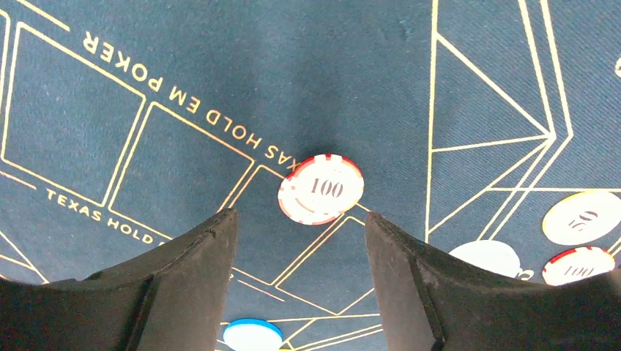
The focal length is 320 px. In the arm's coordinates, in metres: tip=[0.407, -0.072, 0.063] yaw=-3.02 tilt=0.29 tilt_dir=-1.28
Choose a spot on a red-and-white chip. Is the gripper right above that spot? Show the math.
Red-and-white chip: pixel (326, 178)
Where the gripper would land: (302, 181)
Error right in the picture ~ 0.013 m
Error up in the picture ~ 0.002 m
Picture right, in the arm's axes = (cos(yaw), sin(yaw)) = (cos(-3.02), sin(-3.02)) = (-0.993, -0.121)
Picture up, in the arm's axes = (-sin(yaw), cos(yaw)) = (0.121, -0.993)
Move = error right * picture right + error up * picture up = 0.013 * (-0.993, -0.121) + 0.002 * (0.121, -0.993) = (-0.013, -0.004) m
Goal = tip + move = (0.407, -0.072) + (-0.013, -0.004) = (0.394, -0.076) m
Length of the move = sqrt((-0.013)**2 + (-0.004)**2) = 0.014 m
Lined up (within 0.02 m)? 0.014 < 0.02, so yes
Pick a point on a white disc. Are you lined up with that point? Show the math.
White disc: pixel (490, 255)
Where the gripper would land: (302, 181)
Error right in the picture ~ 0.124 m
Error up in the picture ~ -0.058 m
Picture right, in the arm's axes = (cos(yaw), sin(yaw)) = (cos(-3.02), sin(-3.02)) = (-0.993, -0.121)
Picture up, in the arm's axes = (-sin(yaw), cos(yaw)) = (0.121, -0.993)
Move = error right * picture right + error up * picture up = 0.124 * (-0.993, -0.121) + (-0.058) * (0.121, -0.993) = (-0.130, 0.043) m
Goal = tip + move = (0.407, -0.072) + (-0.130, 0.043) = (0.277, -0.029) m
Length of the move = sqrt((-0.130)**2 + 0.043**2) = 0.137 m
Lined up (within 0.02 m)? 0.137 >= 0.02, so no
